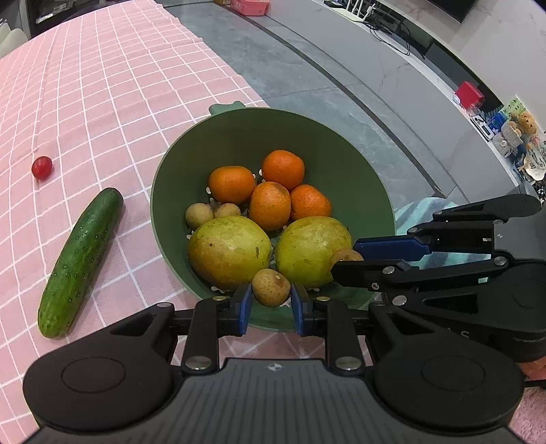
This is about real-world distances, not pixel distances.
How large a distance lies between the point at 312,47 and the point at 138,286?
1.712 meters

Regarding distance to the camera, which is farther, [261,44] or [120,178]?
[261,44]

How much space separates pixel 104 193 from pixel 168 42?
0.395 meters

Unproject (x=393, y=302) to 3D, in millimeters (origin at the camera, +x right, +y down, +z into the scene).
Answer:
(55, 35, 107)

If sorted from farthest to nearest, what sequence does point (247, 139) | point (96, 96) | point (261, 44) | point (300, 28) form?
point (300, 28)
point (261, 44)
point (96, 96)
point (247, 139)

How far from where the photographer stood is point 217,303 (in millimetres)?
107

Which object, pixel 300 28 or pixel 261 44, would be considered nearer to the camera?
pixel 261 44

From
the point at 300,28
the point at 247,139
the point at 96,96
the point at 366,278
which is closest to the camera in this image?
the point at 366,278

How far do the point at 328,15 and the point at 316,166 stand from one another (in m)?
1.566

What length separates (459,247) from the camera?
0.132 meters

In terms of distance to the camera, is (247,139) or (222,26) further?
(222,26)

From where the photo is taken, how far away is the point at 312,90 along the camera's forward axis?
3.569 ft

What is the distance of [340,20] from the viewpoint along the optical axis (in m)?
1.117

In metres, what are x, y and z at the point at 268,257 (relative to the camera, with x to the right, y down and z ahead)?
(-0.005, 0.024, 0.201)

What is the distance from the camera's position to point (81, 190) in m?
0.223

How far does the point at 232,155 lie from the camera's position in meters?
0.243

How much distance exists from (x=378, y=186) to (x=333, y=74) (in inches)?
52.22

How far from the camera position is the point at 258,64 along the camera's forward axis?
1.100 m

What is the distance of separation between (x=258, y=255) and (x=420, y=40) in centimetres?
177.0

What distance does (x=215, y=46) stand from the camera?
3.661 feet

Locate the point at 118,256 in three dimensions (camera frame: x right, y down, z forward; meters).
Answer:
(-0.150, 0.028, 0.209)

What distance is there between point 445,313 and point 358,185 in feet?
0.577

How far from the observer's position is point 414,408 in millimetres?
39
